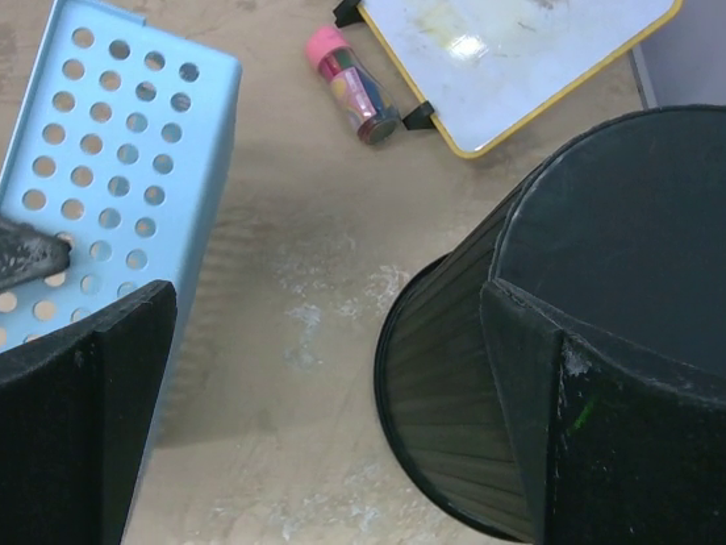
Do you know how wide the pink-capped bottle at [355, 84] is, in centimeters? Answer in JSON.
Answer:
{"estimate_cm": 3.9}
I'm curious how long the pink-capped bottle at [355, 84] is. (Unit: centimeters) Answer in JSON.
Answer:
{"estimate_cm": 12.6}
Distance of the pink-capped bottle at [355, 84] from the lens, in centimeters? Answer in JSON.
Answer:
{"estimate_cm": 48.1}
